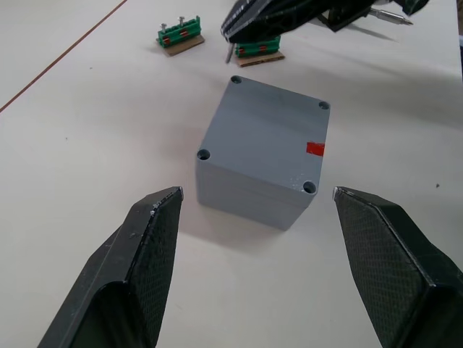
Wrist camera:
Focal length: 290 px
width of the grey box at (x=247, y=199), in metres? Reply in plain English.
The real-world width of the grey box at (x=247, y=199) is close to 0.070 m.

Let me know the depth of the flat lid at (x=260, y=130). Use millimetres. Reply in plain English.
The depth of the flat lid at (x=260, y=130) is 175 mm.

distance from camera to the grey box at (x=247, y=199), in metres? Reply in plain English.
From the lens, the grey box at (x=247, y=199) is about 0.180 m away.

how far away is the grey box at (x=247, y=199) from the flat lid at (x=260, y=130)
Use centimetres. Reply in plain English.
Between the flat lid at (x=260, y=130) and the grey box at (x=247, y=199), the distance is 4.4 cm.

